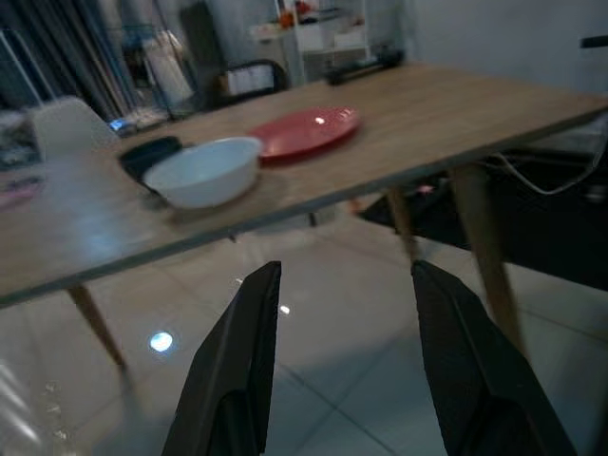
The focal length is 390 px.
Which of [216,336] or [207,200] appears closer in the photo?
[216,336]

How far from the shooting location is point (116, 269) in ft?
1.434

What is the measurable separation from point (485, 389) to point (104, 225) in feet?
1.763

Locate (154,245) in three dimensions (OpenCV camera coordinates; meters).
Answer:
(-0.170, 0.029, 0.434)

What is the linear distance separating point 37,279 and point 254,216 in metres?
0.253

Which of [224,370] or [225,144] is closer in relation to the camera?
[224,370]

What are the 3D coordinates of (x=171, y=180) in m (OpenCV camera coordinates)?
(-0.176, -0.052, 0.507)

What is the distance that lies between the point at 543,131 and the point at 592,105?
72mm

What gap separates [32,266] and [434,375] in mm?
515

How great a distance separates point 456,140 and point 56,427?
1.236m

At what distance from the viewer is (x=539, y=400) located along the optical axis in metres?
0.063

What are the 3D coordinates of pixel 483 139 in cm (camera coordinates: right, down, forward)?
(21.1, -9.6, 45.8)

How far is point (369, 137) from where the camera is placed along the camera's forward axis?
1.796 feet

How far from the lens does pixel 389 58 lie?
2.995 ft

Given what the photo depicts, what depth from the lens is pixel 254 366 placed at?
66 millimetres

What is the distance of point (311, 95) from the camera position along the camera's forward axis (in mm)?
880

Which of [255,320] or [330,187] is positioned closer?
[255,320]

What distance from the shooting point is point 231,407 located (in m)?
0.062

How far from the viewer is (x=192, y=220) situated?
46.0 cm

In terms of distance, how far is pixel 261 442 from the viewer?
0.075m

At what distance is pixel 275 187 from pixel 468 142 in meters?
0.237
